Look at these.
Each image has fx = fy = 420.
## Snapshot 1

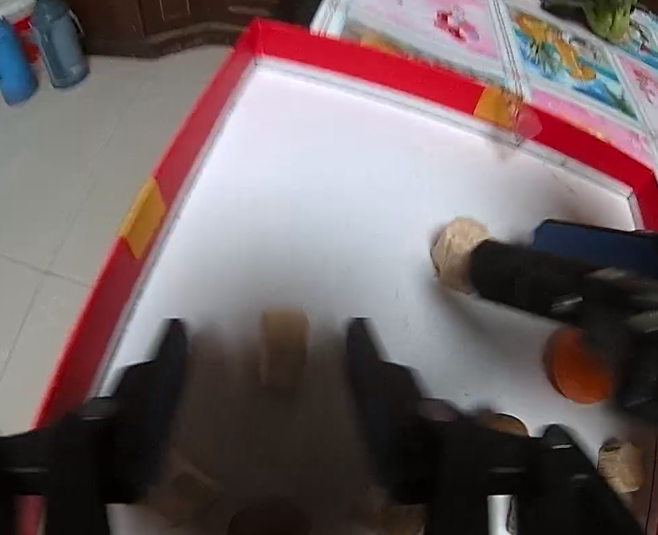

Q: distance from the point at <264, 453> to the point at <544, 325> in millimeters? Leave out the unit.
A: 121
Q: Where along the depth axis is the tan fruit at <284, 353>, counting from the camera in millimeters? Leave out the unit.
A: 122
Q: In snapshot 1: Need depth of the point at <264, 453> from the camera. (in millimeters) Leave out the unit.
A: 122
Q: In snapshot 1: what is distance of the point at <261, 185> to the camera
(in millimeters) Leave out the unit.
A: 166
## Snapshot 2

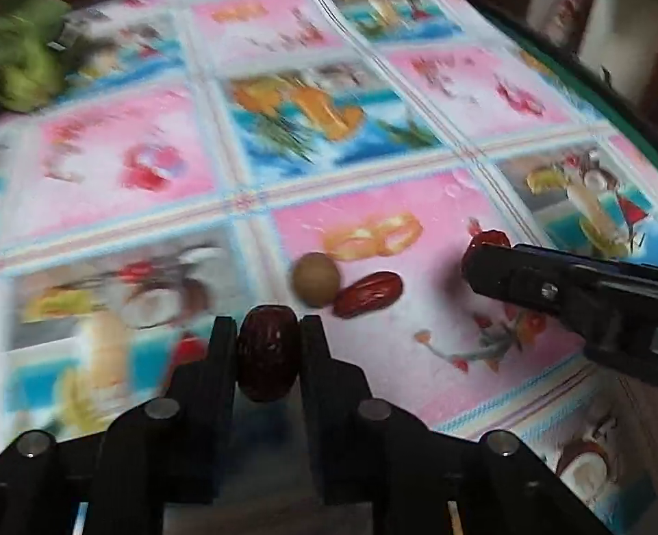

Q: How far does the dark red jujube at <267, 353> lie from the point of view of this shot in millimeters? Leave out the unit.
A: 109
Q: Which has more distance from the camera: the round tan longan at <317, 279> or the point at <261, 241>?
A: point at <261, 241>
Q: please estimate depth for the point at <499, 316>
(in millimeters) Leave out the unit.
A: 181
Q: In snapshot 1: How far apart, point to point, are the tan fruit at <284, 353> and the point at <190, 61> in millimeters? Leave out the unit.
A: 1431
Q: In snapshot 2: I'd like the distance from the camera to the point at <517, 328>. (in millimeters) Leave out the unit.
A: 178
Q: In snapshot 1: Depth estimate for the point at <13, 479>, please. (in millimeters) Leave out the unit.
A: 59
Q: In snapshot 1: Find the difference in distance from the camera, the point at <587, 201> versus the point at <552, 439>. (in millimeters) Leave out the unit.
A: 130
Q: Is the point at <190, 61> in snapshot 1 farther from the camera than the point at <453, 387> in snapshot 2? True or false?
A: true
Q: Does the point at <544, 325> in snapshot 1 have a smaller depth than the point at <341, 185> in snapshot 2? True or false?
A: true
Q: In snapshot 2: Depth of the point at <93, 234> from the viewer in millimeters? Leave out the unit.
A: 190
